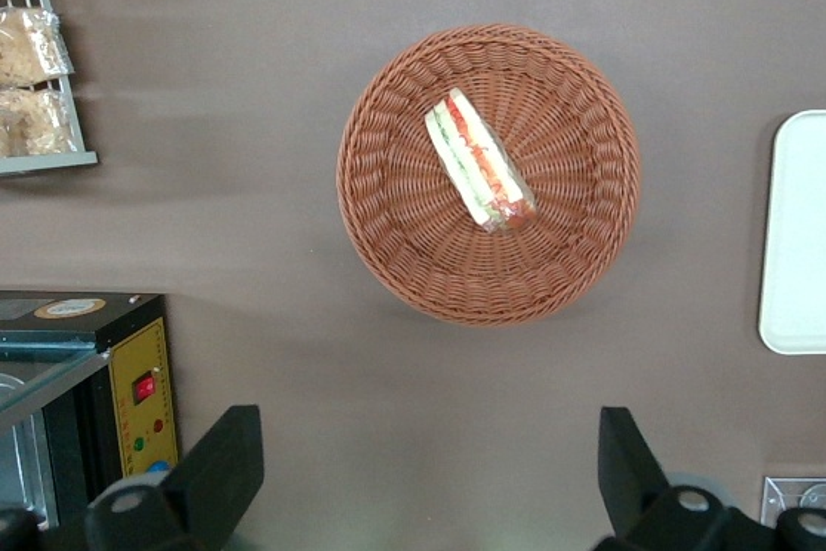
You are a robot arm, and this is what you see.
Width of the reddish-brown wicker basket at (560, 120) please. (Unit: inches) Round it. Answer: 12 in.
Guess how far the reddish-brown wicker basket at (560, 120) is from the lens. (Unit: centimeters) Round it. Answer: 58 cm.
